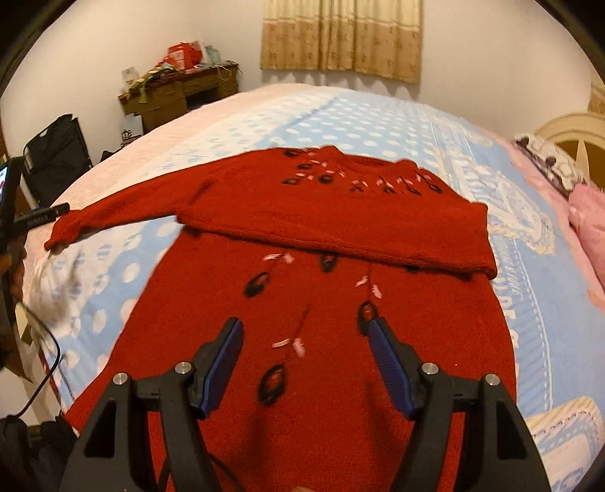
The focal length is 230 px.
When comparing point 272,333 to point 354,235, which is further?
point 354,235

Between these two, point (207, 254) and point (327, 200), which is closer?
point (207, 254)

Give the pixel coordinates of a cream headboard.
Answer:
(567, 136)

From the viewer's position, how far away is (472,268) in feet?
0.619

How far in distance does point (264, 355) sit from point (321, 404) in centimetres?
5.5

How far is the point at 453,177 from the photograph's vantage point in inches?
14.24

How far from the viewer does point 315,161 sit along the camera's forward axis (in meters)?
0.365

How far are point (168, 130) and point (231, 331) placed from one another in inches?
30.49

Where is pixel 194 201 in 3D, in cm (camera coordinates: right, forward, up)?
(-13.6, 25.8, 7.3)

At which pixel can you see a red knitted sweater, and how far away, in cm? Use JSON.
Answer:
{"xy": [340, 227], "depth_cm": 24.0}

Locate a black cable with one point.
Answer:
(58, 355)

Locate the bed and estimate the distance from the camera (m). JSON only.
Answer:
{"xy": [378, 125], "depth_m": 0.544}

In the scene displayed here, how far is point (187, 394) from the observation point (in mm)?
61

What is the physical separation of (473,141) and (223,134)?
79.9cm

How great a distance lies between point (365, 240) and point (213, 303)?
15.6 cm

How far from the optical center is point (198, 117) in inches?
25.36

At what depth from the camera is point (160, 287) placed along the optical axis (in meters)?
0.201

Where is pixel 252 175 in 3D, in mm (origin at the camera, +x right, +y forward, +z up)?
(-79, 326, 128)

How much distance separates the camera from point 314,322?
17.7 cm

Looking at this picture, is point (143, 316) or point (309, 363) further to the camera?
point (143, 316)

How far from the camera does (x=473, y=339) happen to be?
0.150 m

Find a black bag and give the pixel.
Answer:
(57, 155)

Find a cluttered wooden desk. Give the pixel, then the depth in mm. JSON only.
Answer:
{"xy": [178, 95], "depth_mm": 1347}
